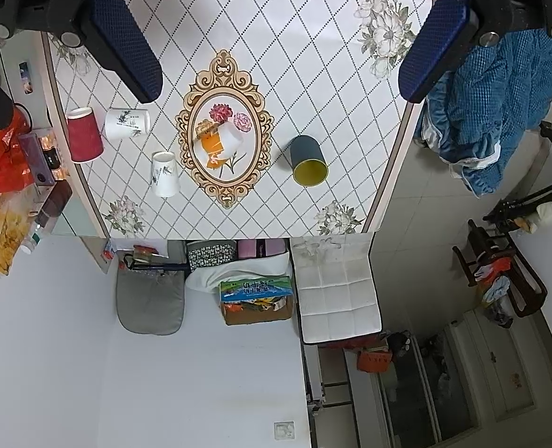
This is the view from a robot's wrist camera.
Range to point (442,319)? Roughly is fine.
The camera is separated from point (442,319) by 3.8 m.
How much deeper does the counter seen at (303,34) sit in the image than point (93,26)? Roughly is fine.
The counter seen at (303,34) is more remote from the camera than point (93,26) by 0.4 m.
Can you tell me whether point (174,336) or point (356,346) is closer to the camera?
In this photo, of point (174,336) and point (356,346), the one closer to the camera is point (174,336).
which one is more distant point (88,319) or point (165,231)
Comparing point (88,319) with point (165,231), the object at greater depth is point (88,319).
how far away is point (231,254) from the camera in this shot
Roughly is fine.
Looking through the camera, point (231,254) is about 1.4 m away.
